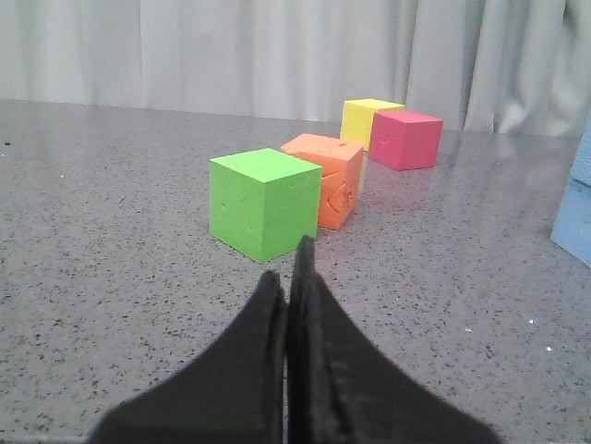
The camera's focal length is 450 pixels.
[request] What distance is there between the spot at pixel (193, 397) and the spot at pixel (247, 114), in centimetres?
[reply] About 74.0 centimeters.
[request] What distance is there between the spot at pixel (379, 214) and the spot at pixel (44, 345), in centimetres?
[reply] About 28.3 centimeters.
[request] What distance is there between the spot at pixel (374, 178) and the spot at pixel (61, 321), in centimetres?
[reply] About 35.6 centimeters.
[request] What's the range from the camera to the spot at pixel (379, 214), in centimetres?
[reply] About 41.7 centimeters.
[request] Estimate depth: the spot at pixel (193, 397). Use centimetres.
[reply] About 6.3 centimeters.
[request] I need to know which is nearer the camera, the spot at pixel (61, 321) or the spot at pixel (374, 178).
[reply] The spot at pixel (61, 321).
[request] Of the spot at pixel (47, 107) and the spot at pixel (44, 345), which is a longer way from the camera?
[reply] The spot at pixel (47, 107).
